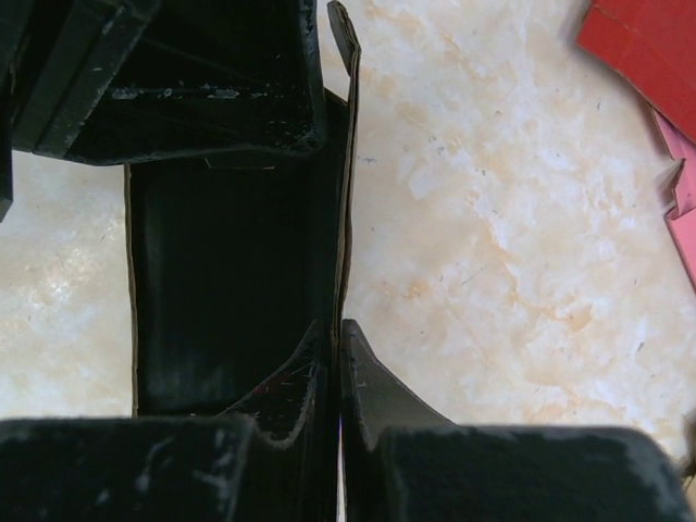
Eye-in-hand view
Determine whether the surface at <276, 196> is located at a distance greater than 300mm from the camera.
no
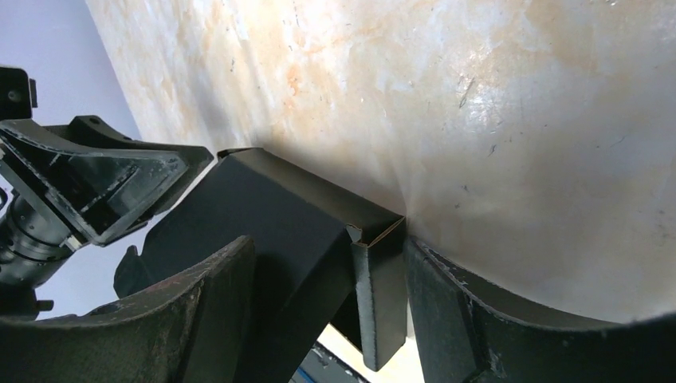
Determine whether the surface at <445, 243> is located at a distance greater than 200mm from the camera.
no
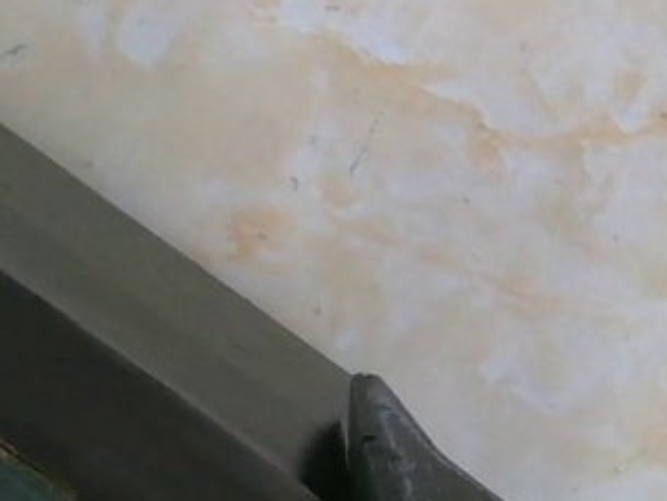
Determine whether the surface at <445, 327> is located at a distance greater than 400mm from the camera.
no
